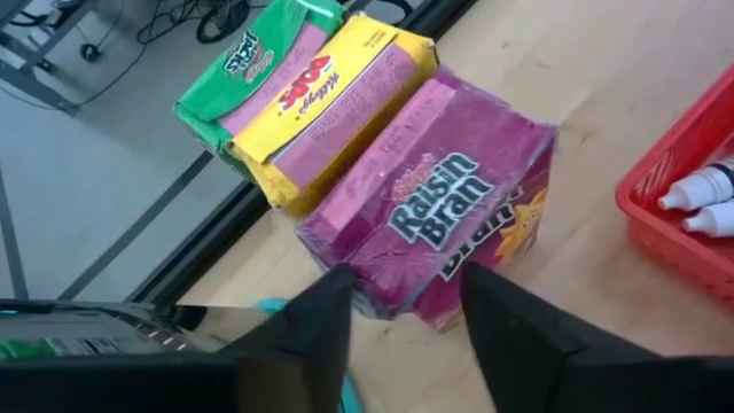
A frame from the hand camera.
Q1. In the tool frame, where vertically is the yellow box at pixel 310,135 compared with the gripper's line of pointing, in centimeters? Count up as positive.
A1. +3.8

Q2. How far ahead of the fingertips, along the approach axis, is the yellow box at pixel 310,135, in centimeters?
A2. 1.5

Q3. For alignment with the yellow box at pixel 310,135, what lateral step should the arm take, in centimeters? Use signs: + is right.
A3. -2.8

